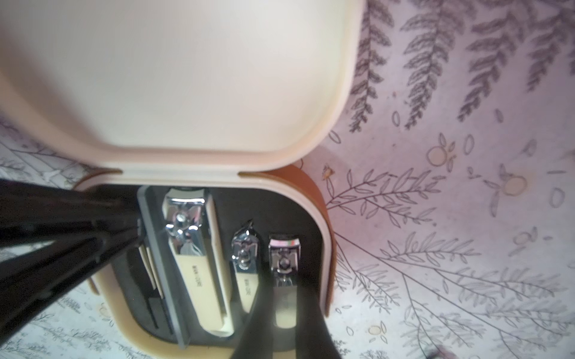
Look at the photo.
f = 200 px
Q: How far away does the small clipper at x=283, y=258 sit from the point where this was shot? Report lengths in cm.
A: 8.9 cm.
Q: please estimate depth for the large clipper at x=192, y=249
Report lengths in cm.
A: 8.7 cm.
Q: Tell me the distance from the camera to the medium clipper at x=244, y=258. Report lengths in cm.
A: 9.0 cm.
